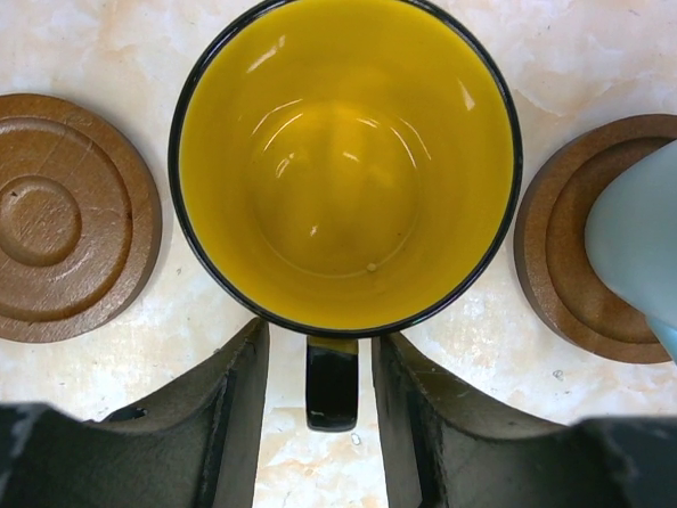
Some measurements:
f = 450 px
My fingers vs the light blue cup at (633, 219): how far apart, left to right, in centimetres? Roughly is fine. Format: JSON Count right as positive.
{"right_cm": 11}
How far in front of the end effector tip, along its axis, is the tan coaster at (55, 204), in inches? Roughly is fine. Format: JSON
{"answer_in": 3}
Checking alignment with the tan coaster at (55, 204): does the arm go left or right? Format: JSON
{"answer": "left"}
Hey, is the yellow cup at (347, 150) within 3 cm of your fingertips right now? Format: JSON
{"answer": false}
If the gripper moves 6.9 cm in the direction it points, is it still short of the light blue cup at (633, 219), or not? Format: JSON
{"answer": false}
